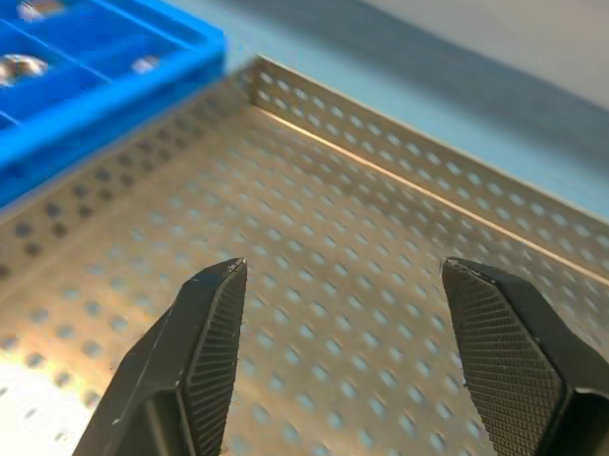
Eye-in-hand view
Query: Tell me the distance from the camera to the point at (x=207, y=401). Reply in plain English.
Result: The point at (x=207, y=401) lies at roughly 67 mm from the camera.
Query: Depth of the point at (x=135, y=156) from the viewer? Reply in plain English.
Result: In camera coordinates, the point at (x=135, y=156) has a depth of 224 mm.
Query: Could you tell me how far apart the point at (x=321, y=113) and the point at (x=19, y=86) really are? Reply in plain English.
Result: As the crow flies, the point at (x=321, y=113) to the point at (x=19, y=86) is 196 mm.
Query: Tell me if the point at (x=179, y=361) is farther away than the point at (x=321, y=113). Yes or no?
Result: no
